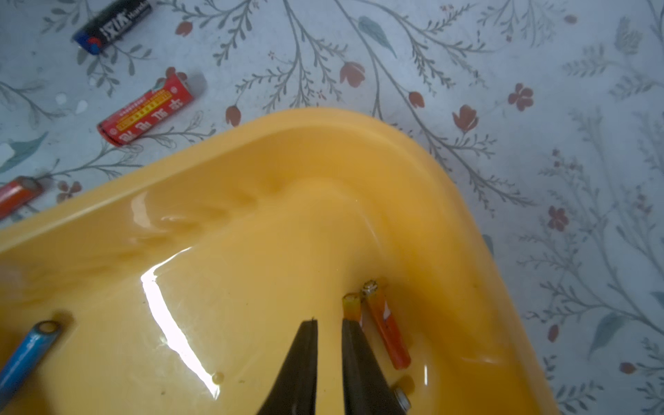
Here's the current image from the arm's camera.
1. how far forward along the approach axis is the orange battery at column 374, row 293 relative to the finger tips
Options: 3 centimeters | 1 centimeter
3 centimeters
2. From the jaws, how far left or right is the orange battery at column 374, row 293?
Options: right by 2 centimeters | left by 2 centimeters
right by 2 centimeters
